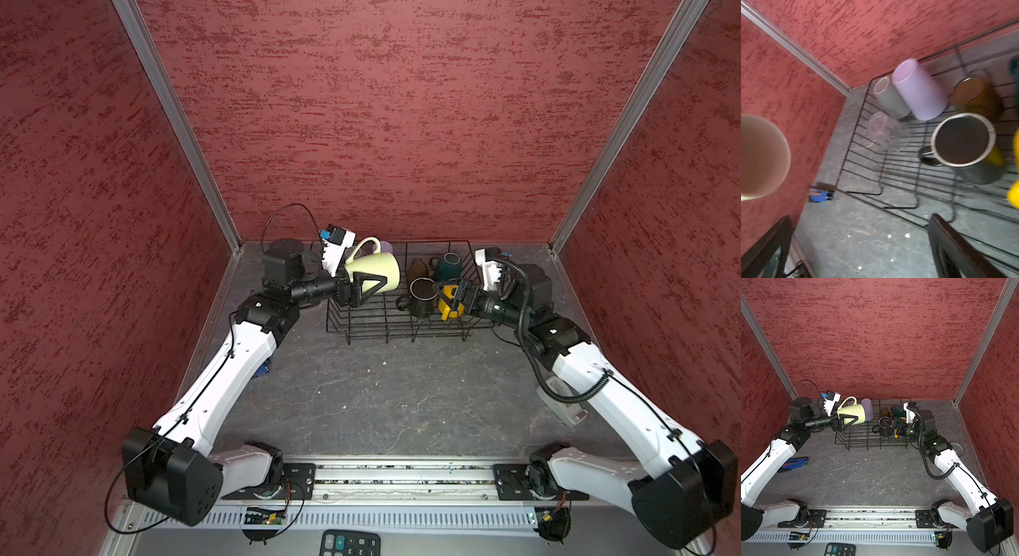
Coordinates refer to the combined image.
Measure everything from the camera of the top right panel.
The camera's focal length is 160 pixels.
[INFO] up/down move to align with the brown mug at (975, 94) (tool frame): Up by 3 centimeters.
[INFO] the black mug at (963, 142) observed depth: 22 centimeters.
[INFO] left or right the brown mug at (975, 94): Right.
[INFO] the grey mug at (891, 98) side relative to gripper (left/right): Right.
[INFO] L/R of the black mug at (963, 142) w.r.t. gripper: Right.
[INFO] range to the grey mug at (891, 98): 42 centimeters.
